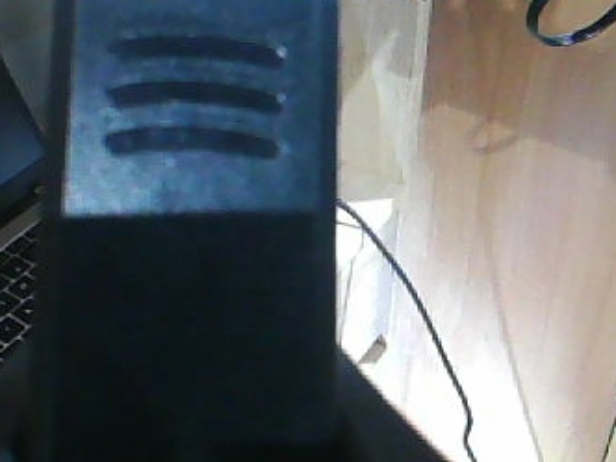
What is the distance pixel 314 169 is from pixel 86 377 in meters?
0.03

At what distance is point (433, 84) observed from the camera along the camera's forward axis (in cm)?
83.3

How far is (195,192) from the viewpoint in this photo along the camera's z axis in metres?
0.09

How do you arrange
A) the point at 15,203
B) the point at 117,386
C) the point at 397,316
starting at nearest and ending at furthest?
the point at 117,386 → the point at 15,203 → the point at 397,316

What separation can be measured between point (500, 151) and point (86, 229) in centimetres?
77.8

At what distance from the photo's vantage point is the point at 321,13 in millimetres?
98

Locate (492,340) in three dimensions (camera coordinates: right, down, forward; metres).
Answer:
(0.185, 0.110, 0.986)

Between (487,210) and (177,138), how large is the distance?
81.3cm

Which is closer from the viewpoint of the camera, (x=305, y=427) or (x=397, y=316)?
(x=305, y=427)

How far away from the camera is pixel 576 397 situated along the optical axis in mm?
975

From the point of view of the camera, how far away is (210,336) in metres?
0.09

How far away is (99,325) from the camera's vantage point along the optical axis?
87 mm

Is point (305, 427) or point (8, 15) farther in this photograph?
point (8, 15)

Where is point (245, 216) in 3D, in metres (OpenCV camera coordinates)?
(-0.006, -0.001, 0.090)

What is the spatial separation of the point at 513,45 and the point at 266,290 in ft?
2.36

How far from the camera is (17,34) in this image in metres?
0.67

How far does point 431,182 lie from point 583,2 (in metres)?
0.24

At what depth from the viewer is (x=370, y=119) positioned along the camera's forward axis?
69.6cm

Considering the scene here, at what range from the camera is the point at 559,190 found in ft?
2.73

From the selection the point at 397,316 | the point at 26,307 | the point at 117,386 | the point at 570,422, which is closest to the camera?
the point at 117,386

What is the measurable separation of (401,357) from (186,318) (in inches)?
32.91

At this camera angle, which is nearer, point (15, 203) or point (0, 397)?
point (0, 397)

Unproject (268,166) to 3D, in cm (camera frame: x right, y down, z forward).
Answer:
(-0.4, -0.6, 9.2)
